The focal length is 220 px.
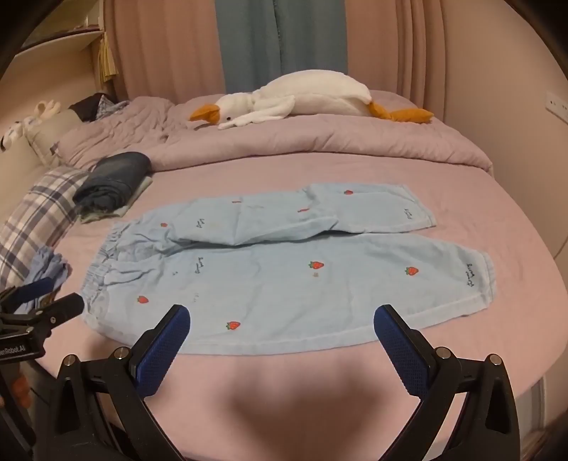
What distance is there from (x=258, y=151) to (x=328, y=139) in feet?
0.653

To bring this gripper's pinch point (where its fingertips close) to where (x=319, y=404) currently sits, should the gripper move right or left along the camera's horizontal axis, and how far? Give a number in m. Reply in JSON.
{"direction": "right", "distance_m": 0.037}

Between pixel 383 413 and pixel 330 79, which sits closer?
pixel 383 413

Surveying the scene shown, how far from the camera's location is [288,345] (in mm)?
234

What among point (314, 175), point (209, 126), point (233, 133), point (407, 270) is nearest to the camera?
point (407, 270)

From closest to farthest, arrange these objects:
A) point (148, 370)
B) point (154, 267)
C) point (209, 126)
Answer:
point (148, 370), point (154, 267), point (209, 126)

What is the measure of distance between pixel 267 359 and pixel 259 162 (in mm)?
493

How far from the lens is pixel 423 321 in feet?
0.738

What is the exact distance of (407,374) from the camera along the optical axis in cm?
6.8

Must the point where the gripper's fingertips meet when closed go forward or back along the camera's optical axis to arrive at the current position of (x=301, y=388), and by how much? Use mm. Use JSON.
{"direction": "forward", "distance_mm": 68}

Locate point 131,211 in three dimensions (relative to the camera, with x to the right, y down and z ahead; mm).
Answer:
(-403, -85, 482)

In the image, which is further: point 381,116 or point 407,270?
point 381,116

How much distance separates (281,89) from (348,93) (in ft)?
0.777

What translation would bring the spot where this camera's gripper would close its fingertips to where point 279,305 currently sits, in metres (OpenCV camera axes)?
(-0.005, 0.043, 0.143)

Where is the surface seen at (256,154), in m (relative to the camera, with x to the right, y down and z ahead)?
(-0.076, -0.254, 0.592)

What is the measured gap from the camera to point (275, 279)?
303 millimetres

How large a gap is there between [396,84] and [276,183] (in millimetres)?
1248

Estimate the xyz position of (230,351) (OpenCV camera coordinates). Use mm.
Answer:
(-62, 128, 232)

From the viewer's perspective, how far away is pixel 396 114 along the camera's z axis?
0.633 meters

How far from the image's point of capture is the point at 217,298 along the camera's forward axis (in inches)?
11.31

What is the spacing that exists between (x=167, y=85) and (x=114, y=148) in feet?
2.366

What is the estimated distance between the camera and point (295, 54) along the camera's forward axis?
0.922m

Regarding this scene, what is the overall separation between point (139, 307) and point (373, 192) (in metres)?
0.481

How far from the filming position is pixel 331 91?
61.0cm

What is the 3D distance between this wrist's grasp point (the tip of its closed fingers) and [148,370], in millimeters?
86

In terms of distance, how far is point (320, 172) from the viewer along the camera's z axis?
500 millimetres
